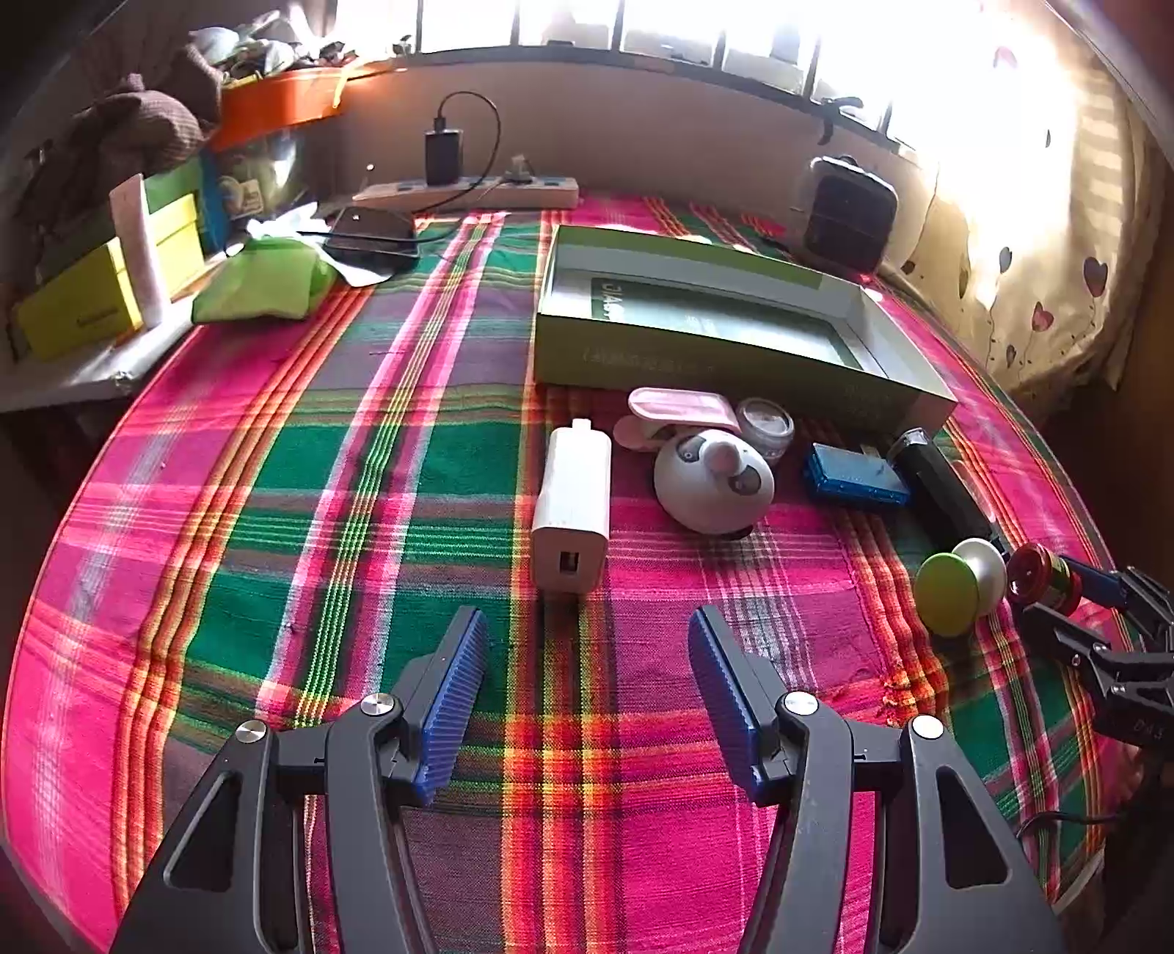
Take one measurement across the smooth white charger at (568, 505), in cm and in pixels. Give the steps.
Actual size ≈ 2.0 cm
Edges: (535, 503), (609, 509)
Size in the image = √((609 − 535)² + (509 − 503)²) = 74 px
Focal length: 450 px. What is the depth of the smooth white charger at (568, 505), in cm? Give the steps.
Distance = focal length × actual size / size in the image = 450 × 2.0 / 74 = 12.2 cm
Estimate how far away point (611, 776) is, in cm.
10.3
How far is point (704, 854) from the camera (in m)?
0.090
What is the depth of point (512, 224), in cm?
36.7
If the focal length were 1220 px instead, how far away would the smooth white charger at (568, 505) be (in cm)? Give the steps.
Distance = focal length × actual size / size in the image = 1220 × 2.0 / 74 = 33.0 cm
